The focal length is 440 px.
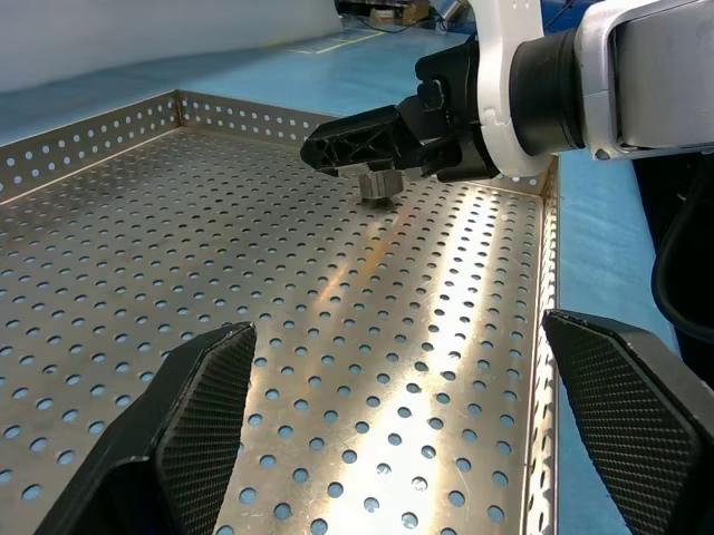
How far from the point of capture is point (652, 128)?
0.16 metres

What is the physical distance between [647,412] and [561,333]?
0.03 metres

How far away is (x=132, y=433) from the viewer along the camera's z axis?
0.06 metres

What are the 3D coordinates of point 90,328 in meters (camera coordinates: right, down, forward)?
(-0.149, 0.033, 0.244)

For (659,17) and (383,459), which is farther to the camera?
(383,459)

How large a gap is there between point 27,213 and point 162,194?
0.311ft

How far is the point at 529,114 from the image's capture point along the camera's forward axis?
0.619 ft

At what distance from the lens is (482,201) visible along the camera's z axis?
385mm

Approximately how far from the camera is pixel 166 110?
1.550 feet

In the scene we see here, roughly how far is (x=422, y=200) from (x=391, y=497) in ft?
0.84

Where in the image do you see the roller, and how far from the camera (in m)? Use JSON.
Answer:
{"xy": [382, 185], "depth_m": 0.367}

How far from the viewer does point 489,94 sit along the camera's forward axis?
19.2 cm

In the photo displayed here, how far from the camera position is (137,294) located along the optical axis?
26.8cm

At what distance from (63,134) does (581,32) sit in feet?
1.31

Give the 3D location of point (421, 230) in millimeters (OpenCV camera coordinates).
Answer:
(49, -31, 345)

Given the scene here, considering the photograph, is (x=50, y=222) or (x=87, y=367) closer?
(x=87, y=367)

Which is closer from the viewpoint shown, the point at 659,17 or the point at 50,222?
the point at 659,17

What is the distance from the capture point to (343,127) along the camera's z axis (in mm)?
253
